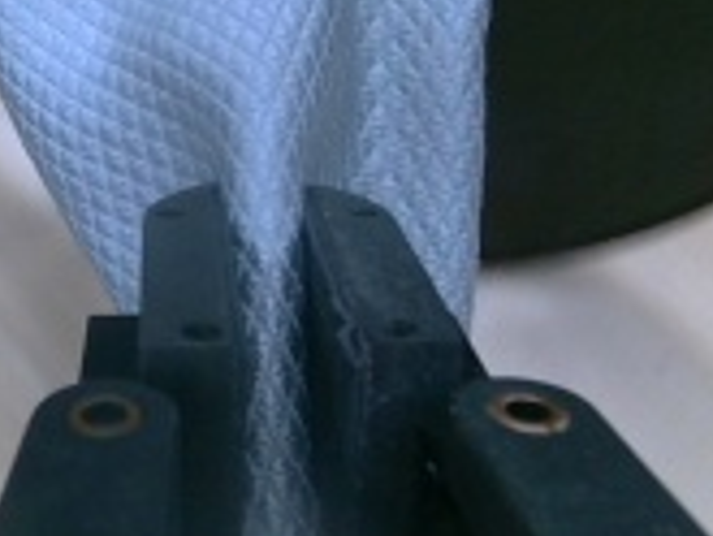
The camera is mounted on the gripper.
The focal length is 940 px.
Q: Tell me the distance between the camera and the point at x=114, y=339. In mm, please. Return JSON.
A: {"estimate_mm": 83}
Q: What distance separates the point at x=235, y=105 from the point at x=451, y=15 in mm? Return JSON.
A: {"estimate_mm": 32}
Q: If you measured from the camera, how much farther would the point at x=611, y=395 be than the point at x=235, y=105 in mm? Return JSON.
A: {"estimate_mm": 164}
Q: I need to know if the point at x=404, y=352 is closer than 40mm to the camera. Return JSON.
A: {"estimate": false}
